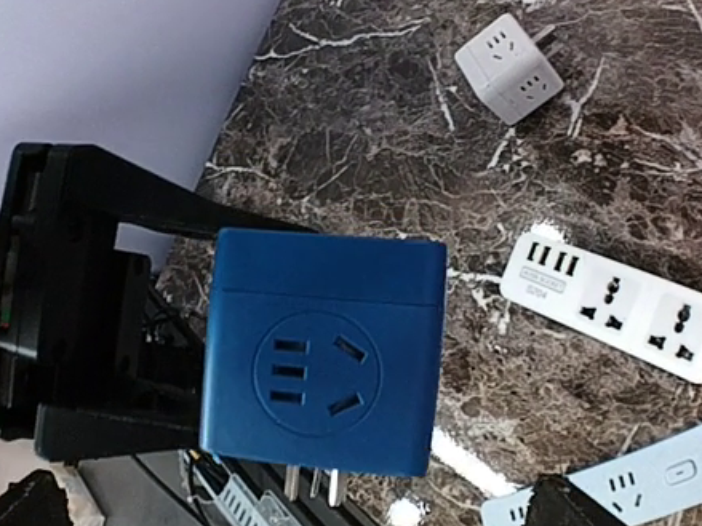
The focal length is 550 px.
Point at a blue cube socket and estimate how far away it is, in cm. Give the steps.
Position in the image: (323, 338)
Edges: (207, 344), (440, 360)
Size in pixels = sqrt((440 - 207)**2 + (360 - 344)**2) = 234 px
Actual size ~ 5.9 cm
Depth = focal length * actual size / size in pixels = 550 * 5.9 / 234 = 13.9 cm
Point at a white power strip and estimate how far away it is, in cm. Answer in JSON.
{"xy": [637, 312], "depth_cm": 28.0}
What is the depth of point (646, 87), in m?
0.330
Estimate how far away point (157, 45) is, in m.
0.695
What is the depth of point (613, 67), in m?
0.353
